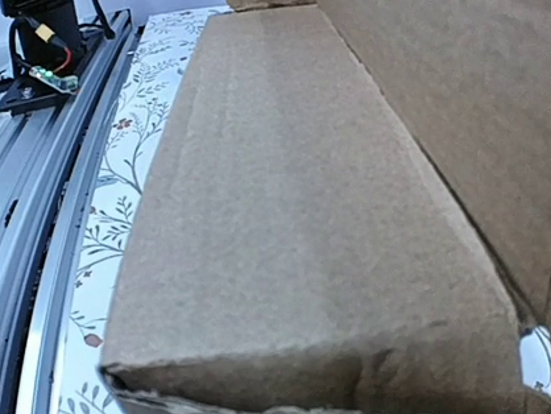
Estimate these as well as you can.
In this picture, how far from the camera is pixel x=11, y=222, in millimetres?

It's roughly 229mm from the lens.

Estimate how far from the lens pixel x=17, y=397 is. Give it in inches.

Around 6.4in.

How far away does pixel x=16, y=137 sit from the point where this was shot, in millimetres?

About 304mm from the camera.

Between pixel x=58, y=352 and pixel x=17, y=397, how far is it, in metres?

About 0.029m apart.

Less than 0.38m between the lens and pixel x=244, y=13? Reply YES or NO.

YES

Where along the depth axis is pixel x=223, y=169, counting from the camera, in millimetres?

About 74mm from the camera.

